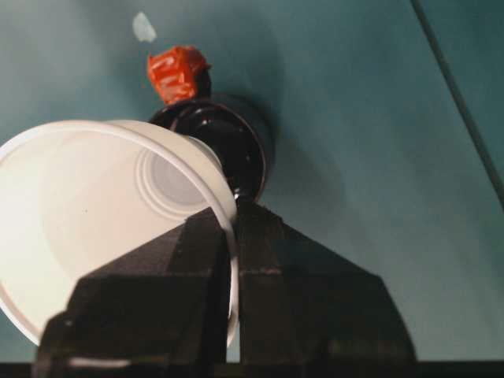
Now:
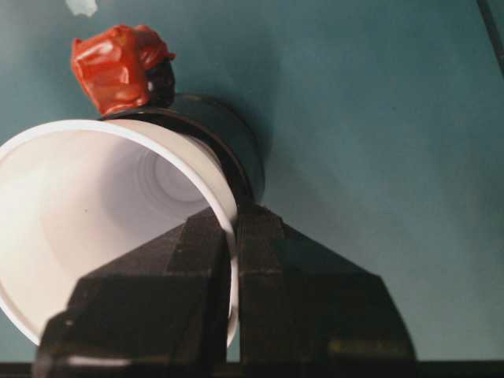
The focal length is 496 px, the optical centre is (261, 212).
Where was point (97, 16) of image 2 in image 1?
[155, 41]
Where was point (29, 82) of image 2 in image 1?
[106, 87]
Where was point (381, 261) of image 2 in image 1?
[362, 214]
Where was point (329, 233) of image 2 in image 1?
[323, 193]
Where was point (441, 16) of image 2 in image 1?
[397, 34]
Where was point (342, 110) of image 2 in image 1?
[329, 102]
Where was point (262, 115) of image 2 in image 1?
[272, 107]
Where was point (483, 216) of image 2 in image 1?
[436, 178]
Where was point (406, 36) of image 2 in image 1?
[373, 49]
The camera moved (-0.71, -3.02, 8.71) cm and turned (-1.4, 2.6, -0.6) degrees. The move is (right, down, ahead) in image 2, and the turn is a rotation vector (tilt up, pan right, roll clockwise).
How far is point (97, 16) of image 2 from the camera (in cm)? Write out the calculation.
Match in image 1: (155, 41)
Lens distortion: small
Without the rotation = (155, 41) rotated by (1.4, -2.6, 0.6) degrees = (132, 24)
Parallax in x = 132 − 97 = 35 px
Pixels from centre = 132 − 261 = -129 px
Depth = (focal length × move right − pixels from centre × move ahead) ÷ parallax = (496 × (-0.71) − (-129) × 8.71) ÷ 35 = (-352.16 − (-1123.59)) ÷ 35 = 771.43 ÷ 35 = 22.0 cm
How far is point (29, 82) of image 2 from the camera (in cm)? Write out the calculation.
Match in image 1: (106, 87)
Lens distortion: small
Without the rotation = (106, 87) rotated by (1.4, -2.6, 0.6) degrees = (81, 70)
Parallax in x = 81 − 29 = 52 px
Pixels from centre = 81 − 261 = -180 px
Depth = (focal length × move right − pixels from centre × move ahead) ÷ parallax = (496 × (-0.71) − (-180) × 8.71) ÷ 52 = (-352.16 − (-1567.8)) ÷ 52 = 1215.64 ÷ 52 = 23.4 cm
